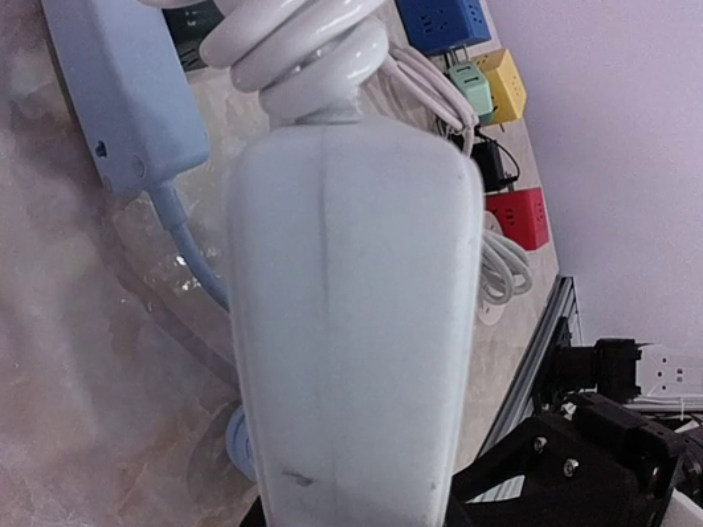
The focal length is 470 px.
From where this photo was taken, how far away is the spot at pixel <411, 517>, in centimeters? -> The spot at pixel <411, 517> sits about 6.8 cm away.
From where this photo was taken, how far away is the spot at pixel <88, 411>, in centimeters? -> The spot at pixel <88, 411> sits about 15.7 cm away.
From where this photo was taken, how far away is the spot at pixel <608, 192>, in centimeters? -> The spot at pixel <608, 192> sits about 68.1 cm away.
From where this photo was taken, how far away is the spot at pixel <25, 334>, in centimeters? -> The spot at pixel <25, 334> sits about 14.2 cm away.
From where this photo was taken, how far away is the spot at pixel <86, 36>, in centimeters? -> The spot at pixel <86, 36> sits about 13.3 cm away.
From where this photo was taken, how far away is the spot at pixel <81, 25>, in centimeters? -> The spot at pixel <81, 25> sits about 13.2 cm away.
